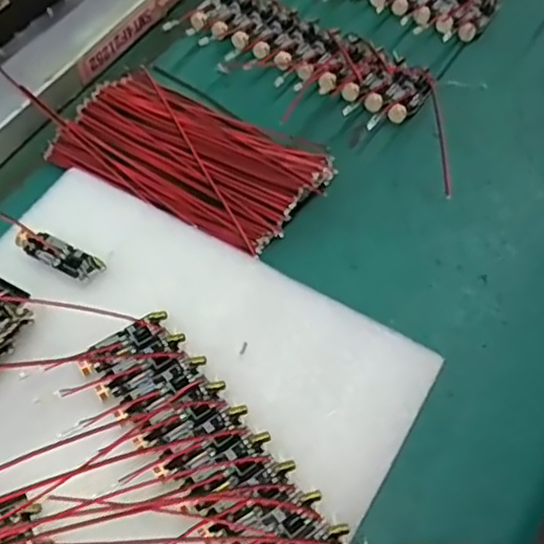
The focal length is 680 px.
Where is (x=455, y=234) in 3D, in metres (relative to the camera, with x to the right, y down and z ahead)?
(0.097, -0.020, 0.364)

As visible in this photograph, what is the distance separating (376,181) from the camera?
1.253 ft

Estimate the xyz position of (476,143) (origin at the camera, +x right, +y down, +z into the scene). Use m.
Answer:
(0.119, -0.075, 0.404)

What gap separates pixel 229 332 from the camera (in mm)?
313

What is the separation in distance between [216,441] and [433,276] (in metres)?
0.146

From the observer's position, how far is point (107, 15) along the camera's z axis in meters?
0.425

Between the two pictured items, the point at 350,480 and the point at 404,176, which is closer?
the point at 350,480

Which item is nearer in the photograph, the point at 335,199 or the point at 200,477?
the point at 200,477

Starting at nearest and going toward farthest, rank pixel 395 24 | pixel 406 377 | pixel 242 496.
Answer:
pixel 242 496 < pixel 406 377 < pixel 395 24

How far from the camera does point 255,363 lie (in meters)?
0.305

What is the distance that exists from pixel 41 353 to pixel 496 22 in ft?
1.171

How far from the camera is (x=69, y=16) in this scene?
42.5 centimetres

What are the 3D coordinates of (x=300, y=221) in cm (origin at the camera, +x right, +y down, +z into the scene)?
(1.5, -2.6, 36.0)

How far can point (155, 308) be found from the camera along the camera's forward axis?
31.6cm

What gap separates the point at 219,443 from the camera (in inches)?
10.73

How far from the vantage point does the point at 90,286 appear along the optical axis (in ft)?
1.060

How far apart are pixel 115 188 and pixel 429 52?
0.715ft

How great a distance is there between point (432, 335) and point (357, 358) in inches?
1.61

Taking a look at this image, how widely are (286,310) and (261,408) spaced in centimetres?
5.2

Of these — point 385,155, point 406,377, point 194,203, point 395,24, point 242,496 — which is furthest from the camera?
point 395,24

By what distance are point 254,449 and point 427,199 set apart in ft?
0.586

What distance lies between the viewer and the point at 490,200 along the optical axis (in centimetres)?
38.0

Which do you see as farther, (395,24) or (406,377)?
(395,24)
